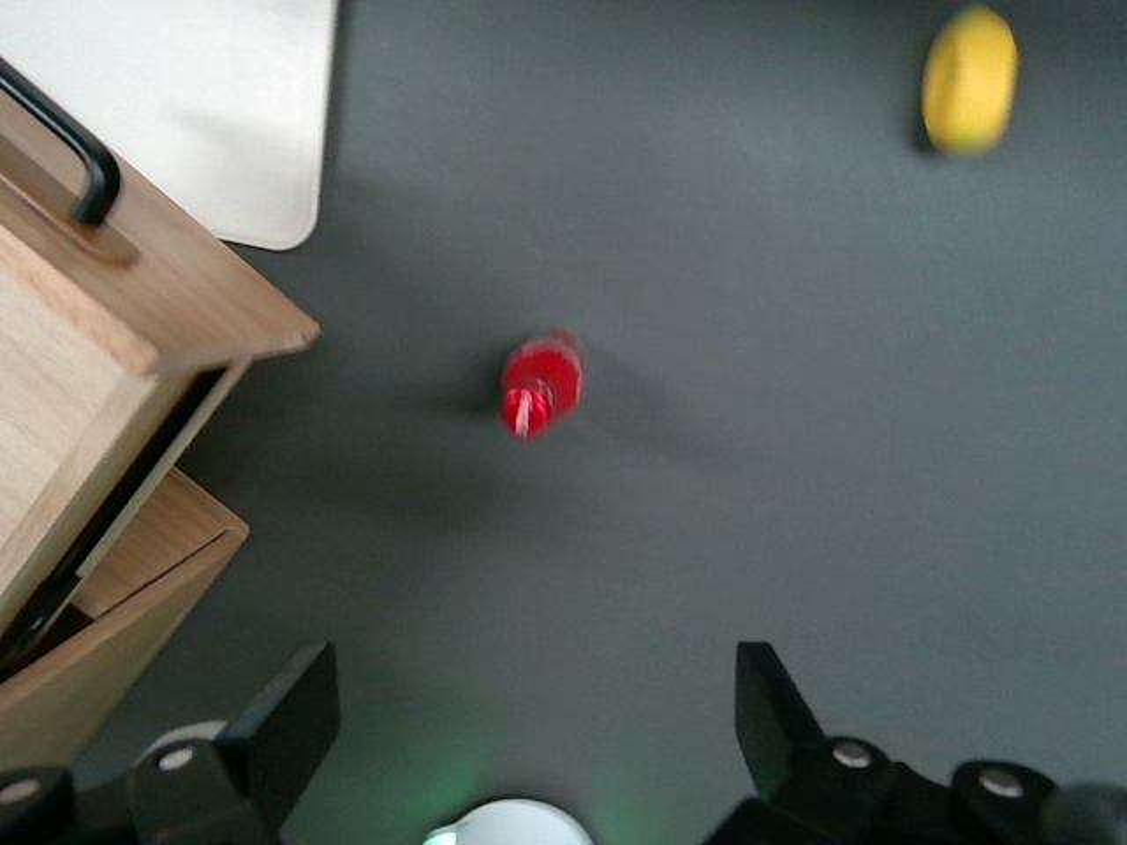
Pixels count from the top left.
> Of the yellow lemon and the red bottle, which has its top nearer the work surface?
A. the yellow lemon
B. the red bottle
A. the yellow lemon
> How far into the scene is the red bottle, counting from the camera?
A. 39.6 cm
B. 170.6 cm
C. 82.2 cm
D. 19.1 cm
A. 39.6 cm
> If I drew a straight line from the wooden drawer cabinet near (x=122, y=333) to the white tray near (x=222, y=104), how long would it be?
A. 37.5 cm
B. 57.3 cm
A. 37.5 cm
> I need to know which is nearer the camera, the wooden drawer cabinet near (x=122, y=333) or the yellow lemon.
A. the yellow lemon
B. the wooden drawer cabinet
B. the wooden drawer cabinet
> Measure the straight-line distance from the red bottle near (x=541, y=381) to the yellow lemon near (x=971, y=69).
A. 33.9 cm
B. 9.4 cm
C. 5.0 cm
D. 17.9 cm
A. 33.9 cm
